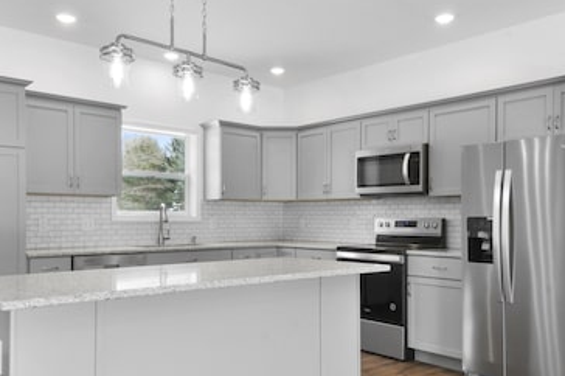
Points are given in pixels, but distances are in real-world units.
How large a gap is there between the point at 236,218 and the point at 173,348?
3979mm

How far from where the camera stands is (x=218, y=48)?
17.6 feet

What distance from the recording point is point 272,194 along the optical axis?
636 cm

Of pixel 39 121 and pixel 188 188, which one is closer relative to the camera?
pixel 39 121

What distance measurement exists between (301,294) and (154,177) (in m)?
3.27

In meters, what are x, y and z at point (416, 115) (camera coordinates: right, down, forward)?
(1.24, -0.66, 5.12)

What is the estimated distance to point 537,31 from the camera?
14.9 feet

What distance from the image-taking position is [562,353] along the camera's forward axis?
3.52m

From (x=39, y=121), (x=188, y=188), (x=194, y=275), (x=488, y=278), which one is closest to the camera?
(x=194, y=275)

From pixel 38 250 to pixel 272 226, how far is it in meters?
2.83

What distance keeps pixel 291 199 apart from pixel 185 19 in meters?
2.45

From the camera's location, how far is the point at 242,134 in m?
6.22

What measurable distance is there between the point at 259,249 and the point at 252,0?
8.64 feet

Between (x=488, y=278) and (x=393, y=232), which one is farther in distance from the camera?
(x=393, y=232)

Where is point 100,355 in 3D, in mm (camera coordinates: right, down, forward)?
(-726, 667, 2244)

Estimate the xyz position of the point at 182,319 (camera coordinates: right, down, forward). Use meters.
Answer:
(-0.45, 0.59, 2.52)

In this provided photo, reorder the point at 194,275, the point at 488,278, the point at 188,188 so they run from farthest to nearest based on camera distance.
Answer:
the point at 188,188 > the point at 488,278 > the point at 194,275

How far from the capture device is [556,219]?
358 centimetres

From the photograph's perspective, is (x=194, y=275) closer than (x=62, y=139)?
Yes

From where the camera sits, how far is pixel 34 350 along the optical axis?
207cm

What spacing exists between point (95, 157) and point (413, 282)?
2999 millimetres

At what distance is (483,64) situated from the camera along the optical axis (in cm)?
495

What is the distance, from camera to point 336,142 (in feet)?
19.4
